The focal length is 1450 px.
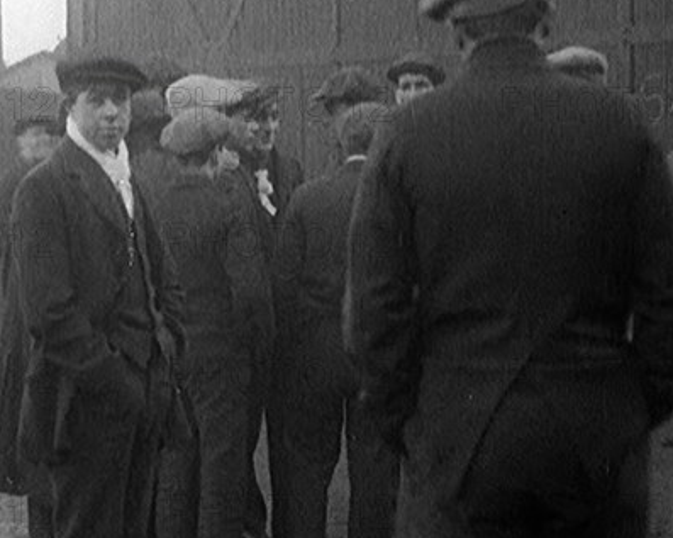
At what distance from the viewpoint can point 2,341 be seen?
6042 mm

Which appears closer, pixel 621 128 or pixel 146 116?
pixel 621 128

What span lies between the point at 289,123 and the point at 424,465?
33.4ft

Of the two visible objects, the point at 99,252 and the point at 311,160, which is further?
the point at 311,160

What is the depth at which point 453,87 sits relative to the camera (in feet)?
10.8

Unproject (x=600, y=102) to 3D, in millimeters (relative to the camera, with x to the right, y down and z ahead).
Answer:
(598, -375, 3260)

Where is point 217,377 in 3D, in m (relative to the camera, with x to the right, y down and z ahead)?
(-0.46, 0.42, 5.68)

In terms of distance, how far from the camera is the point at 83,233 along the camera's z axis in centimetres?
448

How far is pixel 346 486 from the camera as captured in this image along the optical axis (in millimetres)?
8142

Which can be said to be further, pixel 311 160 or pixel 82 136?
pixel 311 160

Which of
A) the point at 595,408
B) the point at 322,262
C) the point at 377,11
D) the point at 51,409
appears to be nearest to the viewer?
the point at 595,408

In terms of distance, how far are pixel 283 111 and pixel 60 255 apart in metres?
9.06

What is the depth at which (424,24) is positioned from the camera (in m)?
12.9

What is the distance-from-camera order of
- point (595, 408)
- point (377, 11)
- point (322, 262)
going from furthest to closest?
point (377, 11)
point (322, 262)
point (595, 408)

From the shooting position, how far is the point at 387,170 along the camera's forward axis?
3.32m

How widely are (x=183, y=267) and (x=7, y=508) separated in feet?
9.28

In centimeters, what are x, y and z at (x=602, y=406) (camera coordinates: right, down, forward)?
(59, 31, 323)

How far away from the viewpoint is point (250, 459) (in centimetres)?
601

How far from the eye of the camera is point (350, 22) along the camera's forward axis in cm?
1323

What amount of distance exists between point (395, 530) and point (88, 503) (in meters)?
1.37

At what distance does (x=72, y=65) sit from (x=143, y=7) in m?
9.60

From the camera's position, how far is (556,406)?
3187 millimetres

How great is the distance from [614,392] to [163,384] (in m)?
1.82
